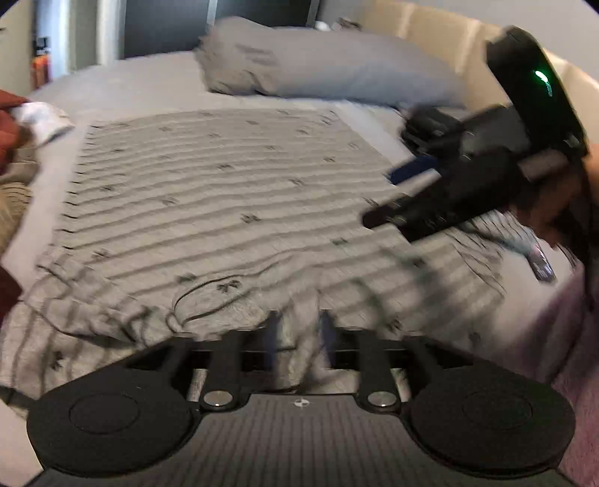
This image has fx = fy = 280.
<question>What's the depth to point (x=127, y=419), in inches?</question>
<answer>Its depth is about 1.7in.</answer>
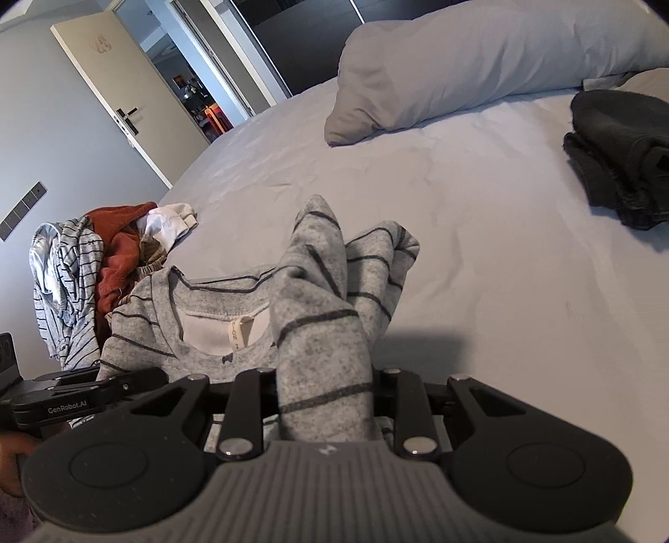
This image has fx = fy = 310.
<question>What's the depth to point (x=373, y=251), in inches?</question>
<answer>Its depth is about 6.0in.</answer>
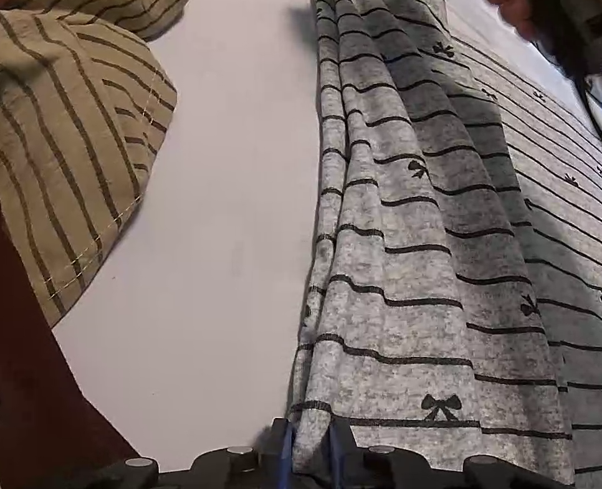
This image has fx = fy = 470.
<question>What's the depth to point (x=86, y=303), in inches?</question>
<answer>Its depth is about 6.3in.</answer>
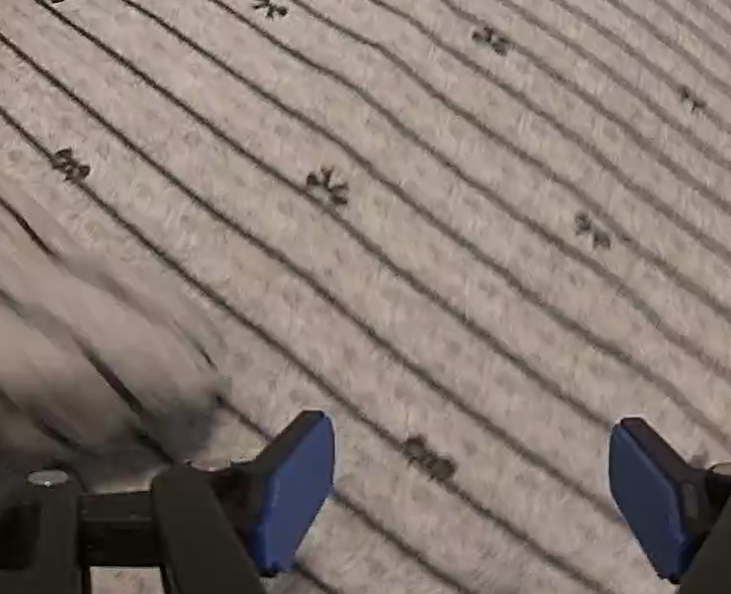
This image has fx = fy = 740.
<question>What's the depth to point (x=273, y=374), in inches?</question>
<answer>Its depth is about 9.7in.</answer>
